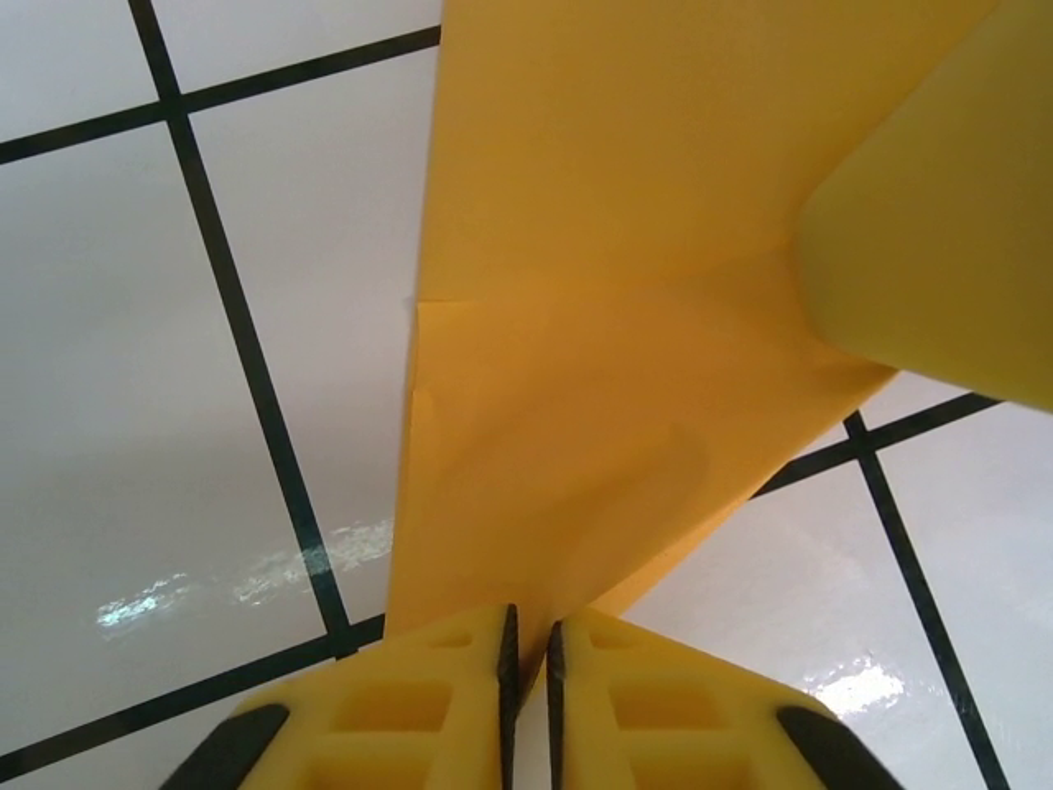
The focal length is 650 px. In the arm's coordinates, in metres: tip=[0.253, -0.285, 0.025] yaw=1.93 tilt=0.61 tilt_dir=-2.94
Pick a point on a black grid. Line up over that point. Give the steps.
Black grid: pixel (346, 637)
Going straight down, the gripper lands at: (520, 612)
Gap right in the picture ≈ -0.030 m
Gap up in the picture ≈ -0.005 m
Picture right, in the arm's axes = (cos(yaw), sin(yaw)) = (cos(1.93), sin(1.93)) = (-0.352, 0.936)
Picture up, in the arm's axes = (-sin(yaw), cos(yaw)) = (-0.936, -0.352)
Move = gap right × picture right + gap up × picture up = -0.030 × (-0.352, 0.936) + (-0.005) × (-0.936, -0.352) = (0.015, -0.026) m
Target = tip + move = (0.253, -0.285) + (0.015, -0.026) = (0.268, -0.311) m
Length of the move = √(0.015² + (-0.026)²) = 0.030 m
Lined up to begin with (within 0.02 m)? 0.030 ≥ 0.02, so no
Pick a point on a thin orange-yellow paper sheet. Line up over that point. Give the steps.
Thin orange-yellow paper sheet: pixel (619, 366)
Going straight down, the gripper lands at: (520, 612)
Gap right in the picture ≈ 0.017 m
Gap up in the picture ≈ 0.043 m
Picture right, in the arm's axes = (cos(yaw), sin(yaw)) = (cos(1.93), sin(1.93)) = (-0.352, 0.936)
Picture up, in the arm's axes = (-sin(yaw), cos(yaw)) = (-0.936, -0.352)
Move = gap right × picture right + gap up × picture up = 0.017 × (-0.352, 0.936) + 0.043 × (-0.936, -0.352) = (-0.046, 0.001) m
Target = tip + move = (0.253, -0.285) + (-0.046, 0.001) = (0.207, -0.284) m
Length of the move = √((-0.046)² + 0.001²) = 0.046 m
Lined up to begin with (within 0.02 m)? 0.046 ≥ 0.02, so no
